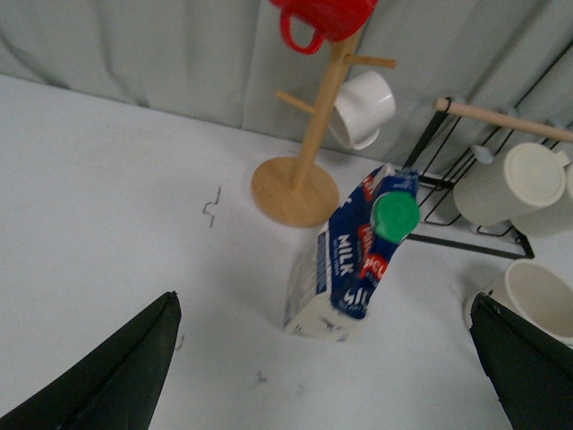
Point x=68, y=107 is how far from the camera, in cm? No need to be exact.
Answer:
52 centimetres.
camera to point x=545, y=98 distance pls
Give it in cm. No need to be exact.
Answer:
46 centimetres.
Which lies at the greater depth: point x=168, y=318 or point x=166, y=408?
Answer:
Point x=166, y=408.
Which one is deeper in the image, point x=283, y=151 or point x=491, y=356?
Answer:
Point x=283, y=151.
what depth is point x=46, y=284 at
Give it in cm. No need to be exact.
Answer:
36 centimetres.
